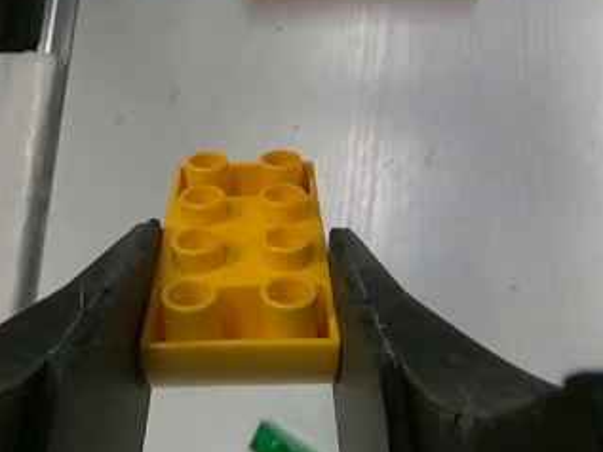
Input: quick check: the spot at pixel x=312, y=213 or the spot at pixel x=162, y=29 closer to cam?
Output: I'd say the spot at pixel x=312, y=213.
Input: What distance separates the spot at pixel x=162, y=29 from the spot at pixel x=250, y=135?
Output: roughly 98 millimetres
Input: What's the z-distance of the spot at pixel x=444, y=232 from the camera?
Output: Close to 376 millimetres.
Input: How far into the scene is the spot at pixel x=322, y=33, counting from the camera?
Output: 417 millimetres or so.
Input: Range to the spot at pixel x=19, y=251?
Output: Depth: 463 millimetres.
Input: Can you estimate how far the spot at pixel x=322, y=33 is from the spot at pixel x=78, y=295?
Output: About 335 millimetres.
